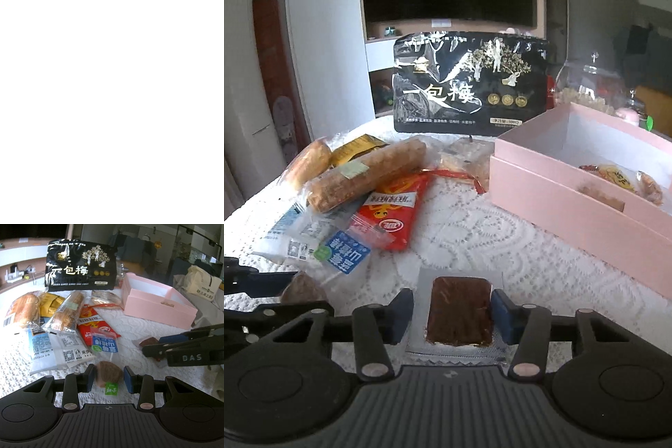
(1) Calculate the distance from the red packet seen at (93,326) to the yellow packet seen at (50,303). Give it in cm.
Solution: 10.0 centimetres
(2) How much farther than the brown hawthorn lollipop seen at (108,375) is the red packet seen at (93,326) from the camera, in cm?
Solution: 8.8 centimetres
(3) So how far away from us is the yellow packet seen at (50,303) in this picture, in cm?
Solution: 23.0 centimetres
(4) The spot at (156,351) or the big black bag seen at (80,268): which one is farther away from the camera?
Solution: the big black bag seen at (80,268)
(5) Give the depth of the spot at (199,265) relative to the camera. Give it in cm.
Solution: 127.3 centimetres
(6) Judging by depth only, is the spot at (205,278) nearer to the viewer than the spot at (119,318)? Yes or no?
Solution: no
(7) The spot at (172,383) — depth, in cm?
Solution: 7.9 centimetres
